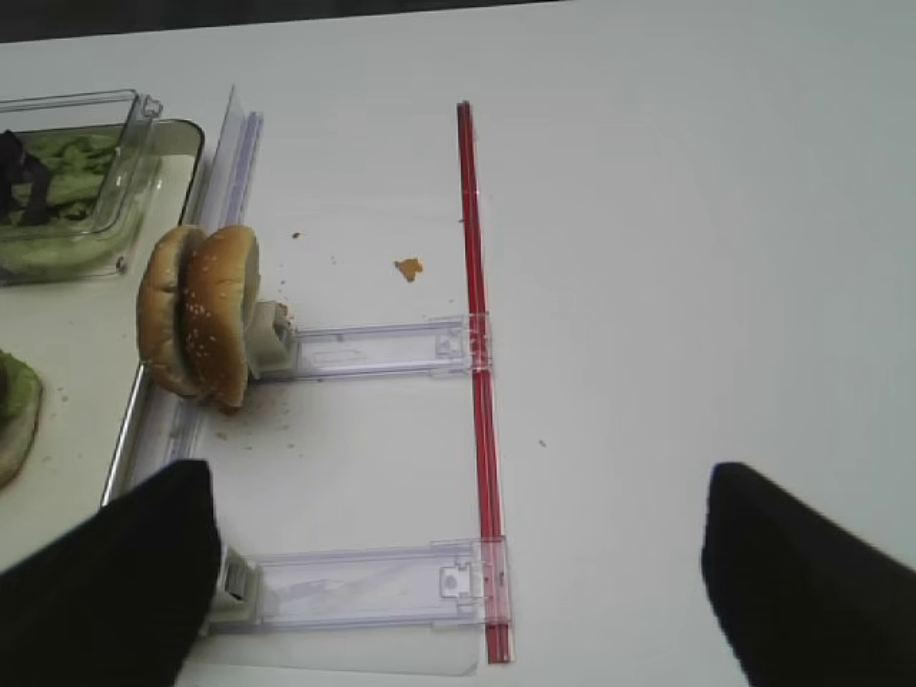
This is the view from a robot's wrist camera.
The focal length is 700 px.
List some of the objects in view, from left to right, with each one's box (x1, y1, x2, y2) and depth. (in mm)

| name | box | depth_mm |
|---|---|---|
| clear plastic container | [0, 90, 162, 285] | 481 |
| white tray | [0, 120, 203, 570] | 423 |
| green lettuce | [0, 351, 40, 424] | 386 |
| sesame burger bun | [136, 226, 206, 396] | 327 |
| sesame burger bun | [183, 226, 260, 408] | 321 |
| clear plastic rail | [196, 87, 263, 233] | 506 |
| clear plastic rail | [206, 540, 511, 634] | 327 |
| clear plastic rail | [259, 316, 489, 384] | 408 |
| bread crumb | [394, 258, 424, 283] | 445 |
| red strip | [458, 102, 511, 664] | 364 |

